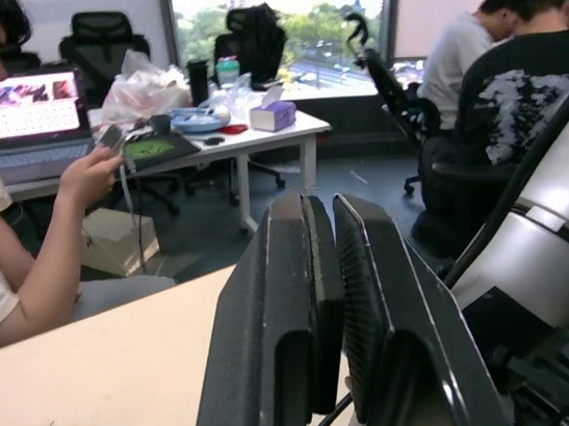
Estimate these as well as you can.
Relative to the camera, the spot at x=469, y=85 sits at a depth of 123.3 cm.
The straight-line distance between the spot at x=469, y=85 and the spot at x=536, y=149 is 116.8 cm.
Relative to the spot at x=290, y=243, the spot at x=95, y=328 is further back by 44.0 cm.
The estimated depth of the spot at x=514, y=240 from the camera is 21.3 cm.
